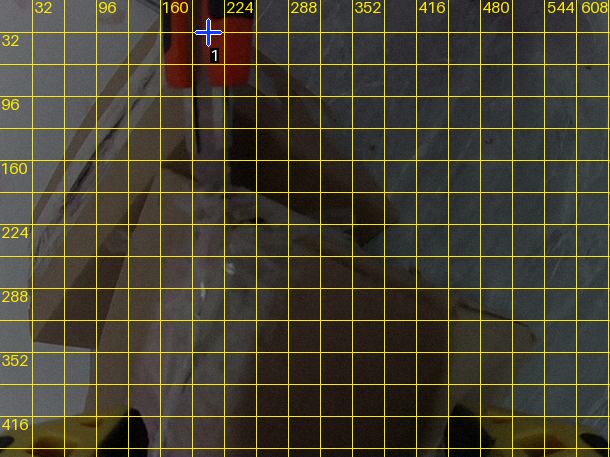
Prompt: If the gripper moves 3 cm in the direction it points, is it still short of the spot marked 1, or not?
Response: yes

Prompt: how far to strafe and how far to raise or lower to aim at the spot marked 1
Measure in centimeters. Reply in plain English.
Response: Move the gripper 2.7 cm left and 8.9 cm up.

